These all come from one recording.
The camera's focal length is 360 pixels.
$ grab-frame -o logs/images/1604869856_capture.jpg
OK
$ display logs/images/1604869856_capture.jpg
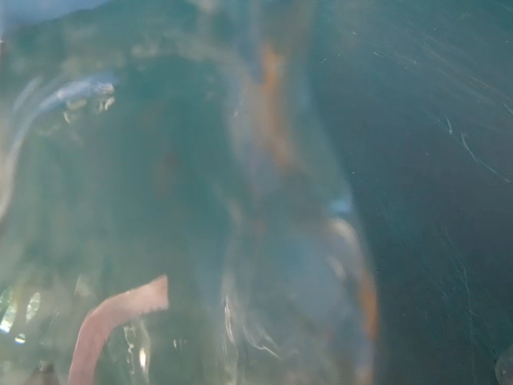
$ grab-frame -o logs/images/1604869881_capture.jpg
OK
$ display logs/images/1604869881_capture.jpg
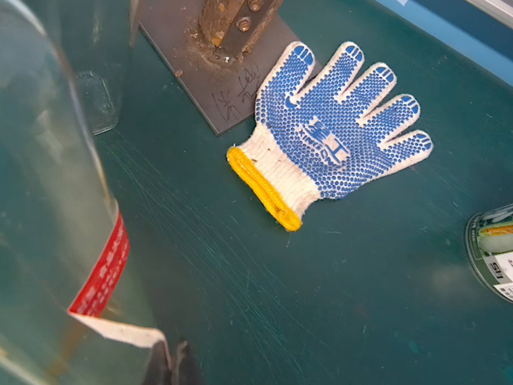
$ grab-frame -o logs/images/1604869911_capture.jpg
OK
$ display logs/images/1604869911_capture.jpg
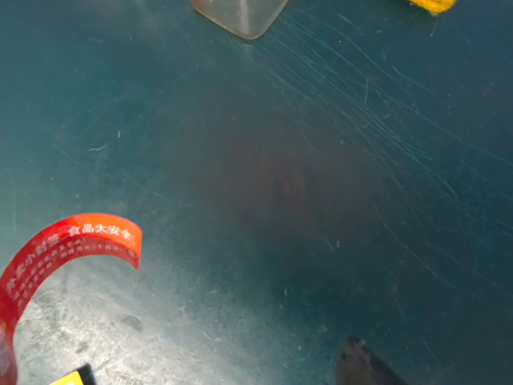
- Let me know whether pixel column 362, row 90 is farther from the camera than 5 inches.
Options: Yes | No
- Yes
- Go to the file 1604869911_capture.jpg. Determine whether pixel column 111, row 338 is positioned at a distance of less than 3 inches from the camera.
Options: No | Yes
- No
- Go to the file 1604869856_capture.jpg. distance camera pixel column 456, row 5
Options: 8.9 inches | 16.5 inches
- 16.5 inches
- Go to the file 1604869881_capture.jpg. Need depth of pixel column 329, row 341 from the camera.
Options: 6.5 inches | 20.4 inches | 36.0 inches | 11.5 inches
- 11.5 inches
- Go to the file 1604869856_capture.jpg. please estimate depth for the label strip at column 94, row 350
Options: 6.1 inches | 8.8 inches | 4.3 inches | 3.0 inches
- 8.8 inches
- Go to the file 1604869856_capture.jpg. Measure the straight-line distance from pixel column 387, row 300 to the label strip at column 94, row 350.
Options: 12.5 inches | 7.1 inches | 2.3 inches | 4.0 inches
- 7.1 inches
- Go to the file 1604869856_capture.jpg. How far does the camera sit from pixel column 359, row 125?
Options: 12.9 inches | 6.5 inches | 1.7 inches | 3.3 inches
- 12.9 inches
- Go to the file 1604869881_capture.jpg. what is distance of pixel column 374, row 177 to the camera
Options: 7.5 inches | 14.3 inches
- 14.3 inches
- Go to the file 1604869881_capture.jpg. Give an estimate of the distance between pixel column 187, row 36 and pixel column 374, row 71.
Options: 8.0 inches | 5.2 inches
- 8.0 inches
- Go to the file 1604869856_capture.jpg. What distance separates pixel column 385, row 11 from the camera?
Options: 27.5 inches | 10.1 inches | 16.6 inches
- 16.6 inches
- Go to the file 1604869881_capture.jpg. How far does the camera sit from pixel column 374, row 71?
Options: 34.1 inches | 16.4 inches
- 16.4 inches
